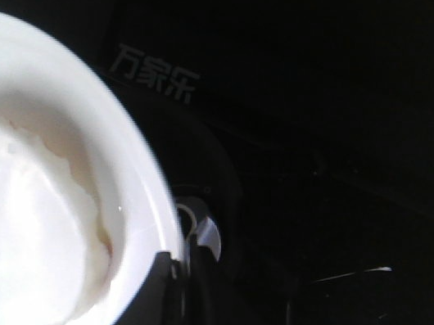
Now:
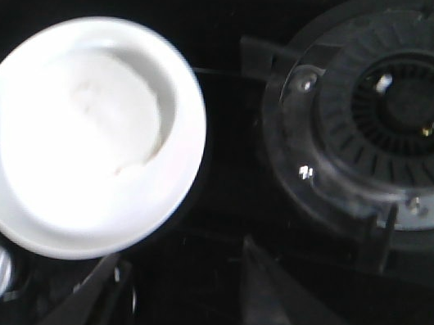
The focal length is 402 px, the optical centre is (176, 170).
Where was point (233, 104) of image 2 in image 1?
out of view
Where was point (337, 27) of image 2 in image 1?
out of view
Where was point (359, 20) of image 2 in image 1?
out of view
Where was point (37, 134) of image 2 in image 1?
out of view
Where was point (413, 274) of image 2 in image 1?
out of view
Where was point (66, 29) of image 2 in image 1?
out of view
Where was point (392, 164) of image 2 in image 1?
out of view
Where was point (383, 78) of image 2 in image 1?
out of view
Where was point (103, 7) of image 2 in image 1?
out of view
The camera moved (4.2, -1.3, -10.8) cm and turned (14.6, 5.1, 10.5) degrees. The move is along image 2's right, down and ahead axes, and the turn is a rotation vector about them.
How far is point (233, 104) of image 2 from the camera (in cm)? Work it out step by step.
Same point in image 1: out of view, so can't triangulate
Depth: about 30.1 cm
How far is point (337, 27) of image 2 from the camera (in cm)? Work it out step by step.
Same point in image 1: out of view, so can't triangulate
Depth: about 28.3 cm
